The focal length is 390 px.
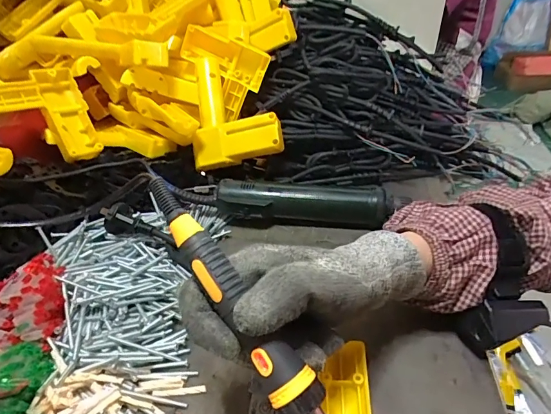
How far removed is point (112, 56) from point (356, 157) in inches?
13.59

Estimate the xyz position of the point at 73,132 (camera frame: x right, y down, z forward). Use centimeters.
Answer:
(-26.1, -9.6, 50.2)

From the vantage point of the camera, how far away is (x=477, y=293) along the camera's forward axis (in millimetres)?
289

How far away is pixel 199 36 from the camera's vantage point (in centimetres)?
51.0

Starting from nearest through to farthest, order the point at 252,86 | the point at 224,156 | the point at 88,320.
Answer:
the point at 88,320 → the point at 224,156 → the point at 252,86

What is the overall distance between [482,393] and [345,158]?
0.964 ft

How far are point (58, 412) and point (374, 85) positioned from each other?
0.49 meters

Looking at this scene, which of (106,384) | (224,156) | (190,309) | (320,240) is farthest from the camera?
(224,156)

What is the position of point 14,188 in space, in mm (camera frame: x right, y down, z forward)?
(-276, -19, 411)

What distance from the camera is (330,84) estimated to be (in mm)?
497

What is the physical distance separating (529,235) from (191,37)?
0.45 metres

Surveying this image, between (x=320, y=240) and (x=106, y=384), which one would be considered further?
(x=320, y=240)

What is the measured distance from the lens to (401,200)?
0.42 metres

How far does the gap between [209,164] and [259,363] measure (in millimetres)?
313

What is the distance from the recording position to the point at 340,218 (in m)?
0.42

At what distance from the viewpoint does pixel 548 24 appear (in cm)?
219.1

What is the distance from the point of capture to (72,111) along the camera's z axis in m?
0.50

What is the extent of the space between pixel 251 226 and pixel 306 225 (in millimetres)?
62

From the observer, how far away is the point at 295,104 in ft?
1.71

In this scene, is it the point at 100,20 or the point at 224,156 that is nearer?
the point at 224,156

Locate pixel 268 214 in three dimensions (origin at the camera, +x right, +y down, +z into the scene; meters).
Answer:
(-0.008, 0.008, 0.433)

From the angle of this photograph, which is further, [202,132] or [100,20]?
[100,20]

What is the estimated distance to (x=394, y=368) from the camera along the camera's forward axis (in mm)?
303
